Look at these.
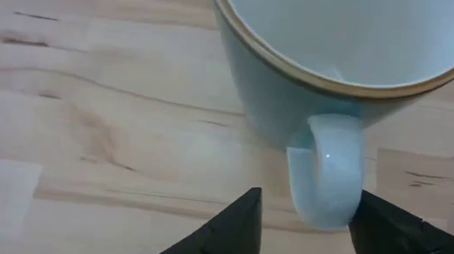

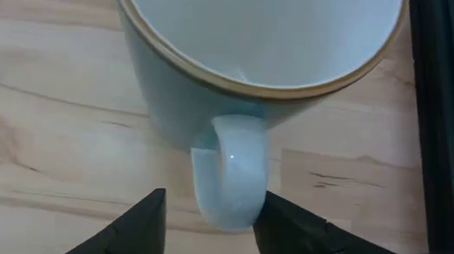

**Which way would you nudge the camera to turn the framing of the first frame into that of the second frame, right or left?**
right

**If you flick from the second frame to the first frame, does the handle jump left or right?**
right

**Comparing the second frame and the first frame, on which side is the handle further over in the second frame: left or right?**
left

